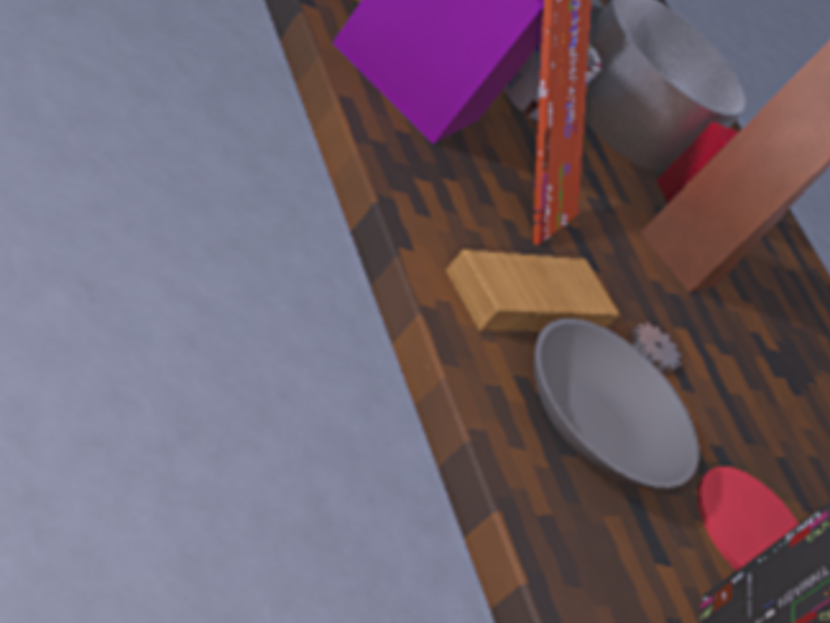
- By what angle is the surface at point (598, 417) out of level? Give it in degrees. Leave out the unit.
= 0
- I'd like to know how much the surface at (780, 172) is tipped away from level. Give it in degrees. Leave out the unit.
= 90
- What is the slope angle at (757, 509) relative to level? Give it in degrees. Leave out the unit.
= 0
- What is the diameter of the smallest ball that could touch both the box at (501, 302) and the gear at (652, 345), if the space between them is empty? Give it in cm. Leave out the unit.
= 2.7
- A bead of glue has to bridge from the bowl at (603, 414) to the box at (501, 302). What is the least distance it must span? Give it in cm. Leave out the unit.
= 1.2
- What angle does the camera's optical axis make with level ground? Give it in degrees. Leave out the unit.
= 33
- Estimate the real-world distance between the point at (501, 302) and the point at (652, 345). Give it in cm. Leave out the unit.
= 14.6
